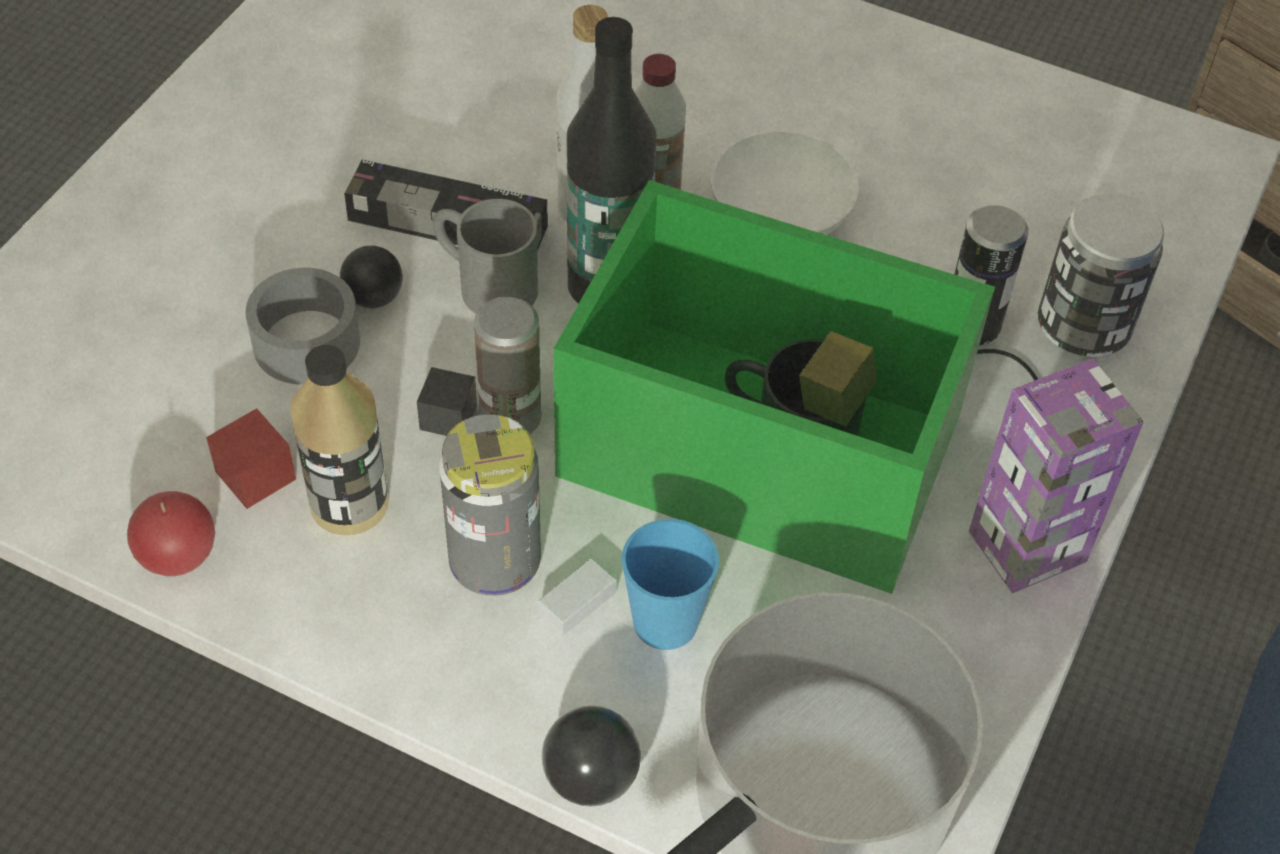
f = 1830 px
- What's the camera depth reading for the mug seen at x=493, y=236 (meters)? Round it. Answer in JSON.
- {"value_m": 1.7}
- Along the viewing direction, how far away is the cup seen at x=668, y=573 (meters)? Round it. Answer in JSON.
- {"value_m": 1.5}
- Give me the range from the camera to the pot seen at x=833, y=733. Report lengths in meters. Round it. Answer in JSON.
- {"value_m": 1.4}
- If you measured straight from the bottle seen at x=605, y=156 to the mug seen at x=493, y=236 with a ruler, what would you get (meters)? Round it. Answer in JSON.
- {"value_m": 0.2}
